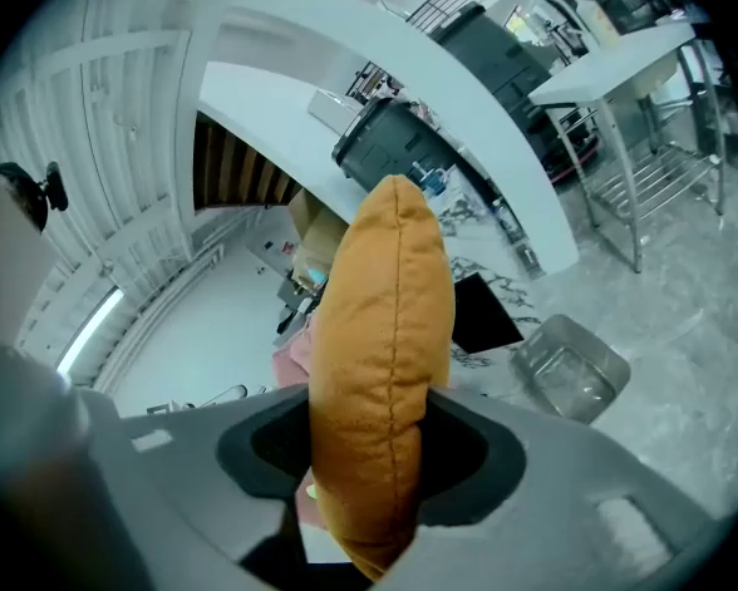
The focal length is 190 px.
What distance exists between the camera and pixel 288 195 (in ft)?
8.704

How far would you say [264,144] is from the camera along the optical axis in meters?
0.991

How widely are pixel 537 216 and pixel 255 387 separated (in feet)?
12.044

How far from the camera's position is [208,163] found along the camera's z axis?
141.7 cm

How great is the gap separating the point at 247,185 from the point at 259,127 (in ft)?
4.177

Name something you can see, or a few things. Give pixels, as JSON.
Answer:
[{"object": "clear plastic storage bin", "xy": [574, 369]}, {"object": "wire rack", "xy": [670, 166]}]

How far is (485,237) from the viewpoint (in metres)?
0.430

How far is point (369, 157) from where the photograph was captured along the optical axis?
3.108 feet

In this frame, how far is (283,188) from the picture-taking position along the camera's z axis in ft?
7.967

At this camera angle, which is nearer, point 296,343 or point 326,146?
point 296,343

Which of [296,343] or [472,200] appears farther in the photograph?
[296,343]

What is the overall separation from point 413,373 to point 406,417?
0.021m

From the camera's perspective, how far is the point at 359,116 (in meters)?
0.760

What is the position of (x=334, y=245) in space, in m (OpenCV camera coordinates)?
(-0.248, -0.361, 1.320)

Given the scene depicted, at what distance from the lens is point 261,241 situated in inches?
141.83

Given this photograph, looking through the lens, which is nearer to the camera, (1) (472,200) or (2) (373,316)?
(2) (373,316)

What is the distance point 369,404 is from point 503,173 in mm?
934

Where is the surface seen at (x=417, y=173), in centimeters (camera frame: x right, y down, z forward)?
(27.6, -68.8, 94.3)
